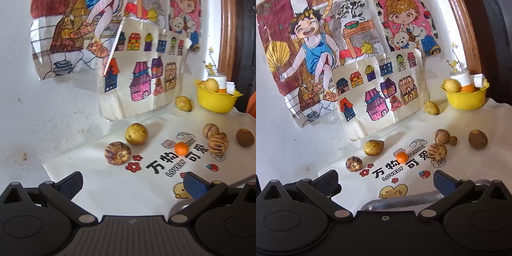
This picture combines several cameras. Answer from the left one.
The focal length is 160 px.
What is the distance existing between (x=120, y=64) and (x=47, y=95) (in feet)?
0.605

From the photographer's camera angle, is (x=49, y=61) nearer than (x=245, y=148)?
Yes

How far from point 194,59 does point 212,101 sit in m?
0.202

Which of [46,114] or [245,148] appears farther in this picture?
[245,148]

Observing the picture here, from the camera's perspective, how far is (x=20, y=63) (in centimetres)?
21.7

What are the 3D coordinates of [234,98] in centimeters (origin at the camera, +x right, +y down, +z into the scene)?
(42.2, -12.4, 51.6)

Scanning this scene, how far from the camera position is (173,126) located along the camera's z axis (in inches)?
18.94

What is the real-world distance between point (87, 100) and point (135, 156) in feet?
0.549

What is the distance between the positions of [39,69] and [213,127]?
449mm

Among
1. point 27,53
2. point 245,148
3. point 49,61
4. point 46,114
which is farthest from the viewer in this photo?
point 245,148

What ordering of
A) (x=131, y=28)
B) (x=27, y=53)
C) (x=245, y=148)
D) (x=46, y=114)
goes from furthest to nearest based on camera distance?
(x=245, y=148)
(x=131, y=28)
(x=46, y=114)
(x=27, y=53)

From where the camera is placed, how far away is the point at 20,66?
0.219 metres

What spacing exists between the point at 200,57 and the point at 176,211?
65.7 centimetres

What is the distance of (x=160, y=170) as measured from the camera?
0.311 metres

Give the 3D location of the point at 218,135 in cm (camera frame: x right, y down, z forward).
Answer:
(22.3, 1.8, 34.5)

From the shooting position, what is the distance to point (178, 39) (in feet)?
1.515

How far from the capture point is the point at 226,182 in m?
0.271

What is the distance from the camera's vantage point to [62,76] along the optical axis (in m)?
0.286

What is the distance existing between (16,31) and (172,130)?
1.515ft

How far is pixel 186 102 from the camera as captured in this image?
0.566 m

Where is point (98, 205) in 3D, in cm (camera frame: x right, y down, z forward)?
(-4.9, 12.8, 23.7)

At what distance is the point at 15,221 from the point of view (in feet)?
0.150

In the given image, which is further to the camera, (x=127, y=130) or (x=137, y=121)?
(x=137, y=121)
